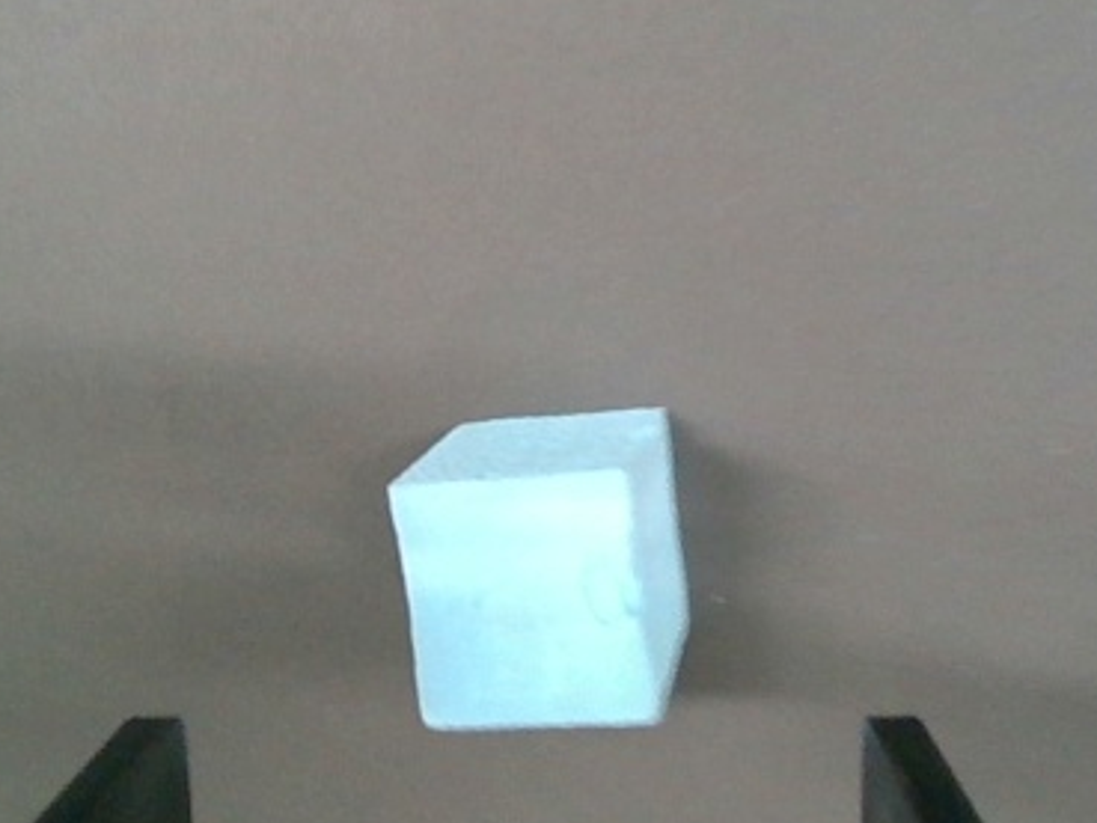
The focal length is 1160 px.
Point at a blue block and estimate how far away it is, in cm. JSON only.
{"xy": [542, 554], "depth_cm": 25.6}
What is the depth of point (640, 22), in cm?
28.8
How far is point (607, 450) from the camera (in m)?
0.27
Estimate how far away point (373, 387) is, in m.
0.32
